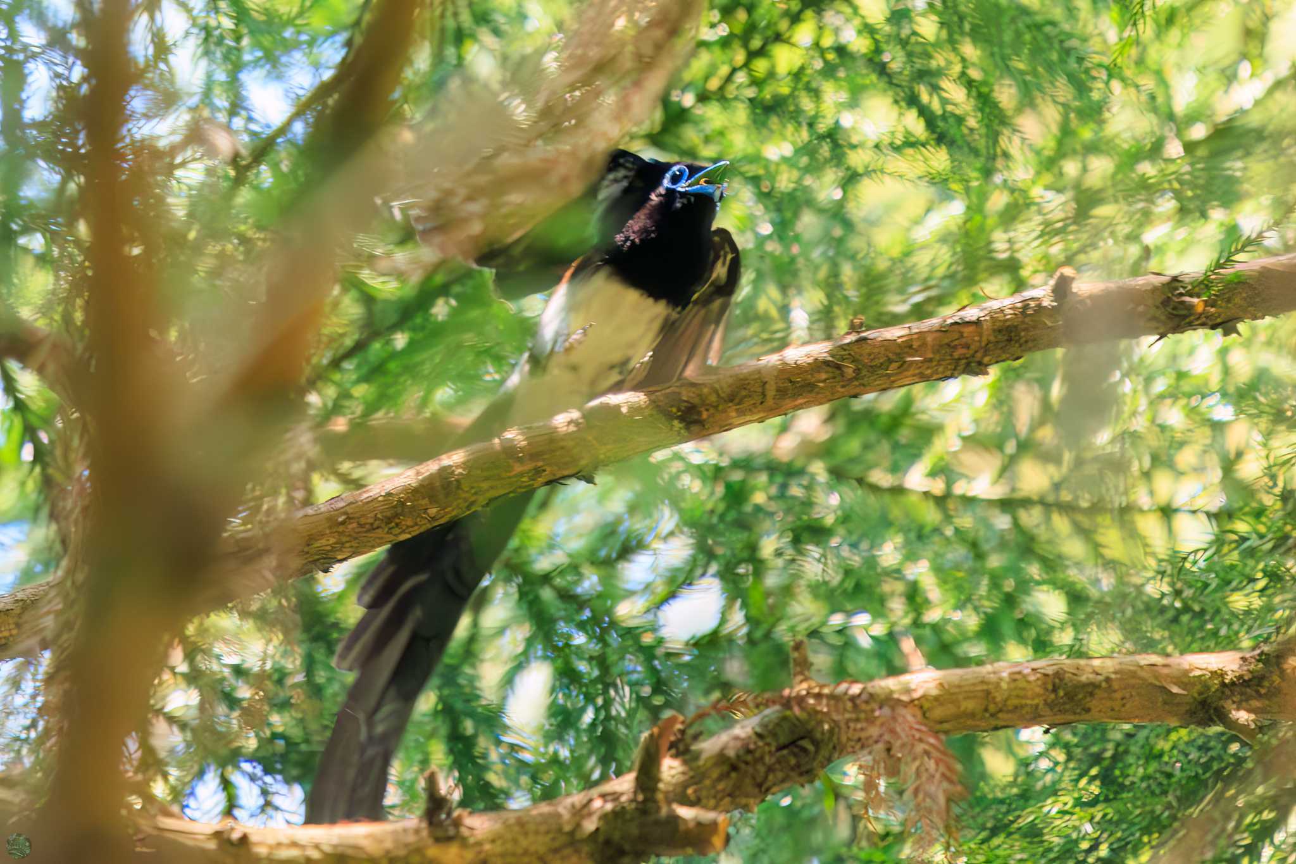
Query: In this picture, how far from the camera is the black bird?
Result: 0.44 m.
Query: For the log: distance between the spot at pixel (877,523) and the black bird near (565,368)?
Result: 0.11 m.
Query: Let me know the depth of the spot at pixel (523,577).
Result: 0.41 m.
